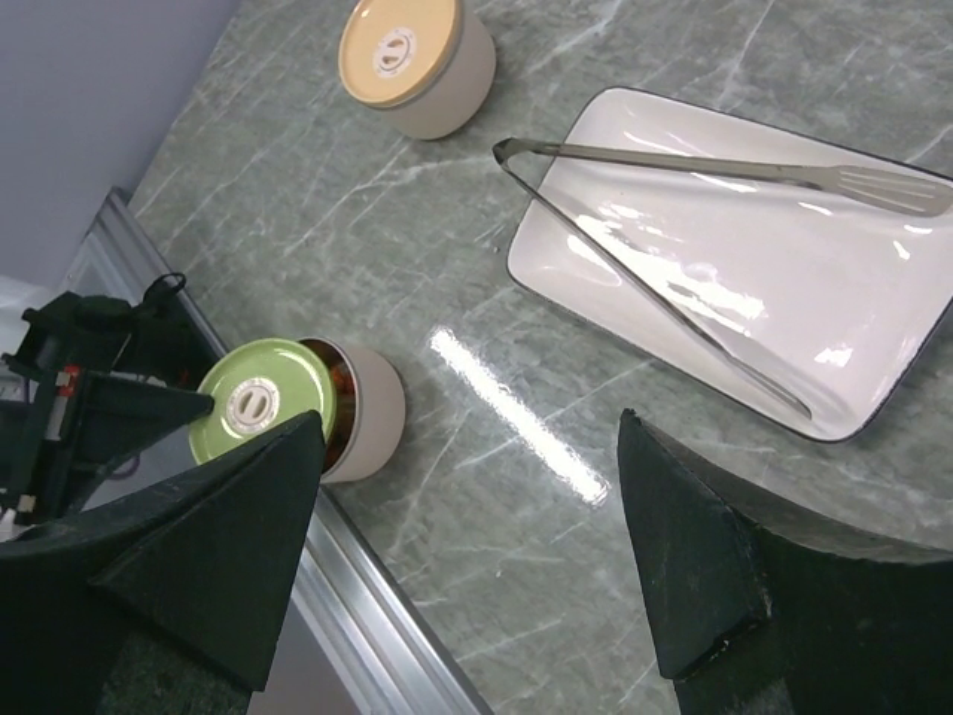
Q: tcp to the white plate at (839, 283) along the approach axis, how far
Report lengths in cm. Use a full sentence.
A: The white plate at (839, 283) lies ahead of the gripper tips, along the gripper axis, by 16.1 centimeters.
Q: Would the gripper still be short of the green lid at (270, 380) after advancing 28 centimeters in the direction it points?
A: no
Q: How big is the sideways gap from the hand to the green lid at (270, 380), and which way in cm? Use a full sentence.
A: In the left-right direction, the green lid at (270, 380) is displaced from the claw by 16.1 centimeters to the left.
